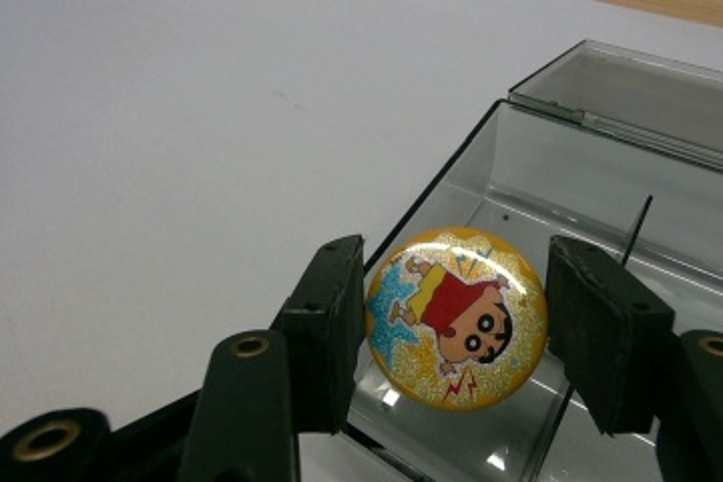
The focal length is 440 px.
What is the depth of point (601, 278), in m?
0.077
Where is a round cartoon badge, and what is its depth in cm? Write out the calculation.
Pixel: (456, 312)
Endpoints: (446, 230), (466, 408)
Size in the image = sqrt((466 - 446)^2 + (408 - 230)^2) = 179 px
Real size: about 3.5 cm
Distance from the camera = focal length * real size / size in the image = 440 * 3.5 / 179 = 8.6 cm
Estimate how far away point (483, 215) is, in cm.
18.2
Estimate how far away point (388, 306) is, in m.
0.089
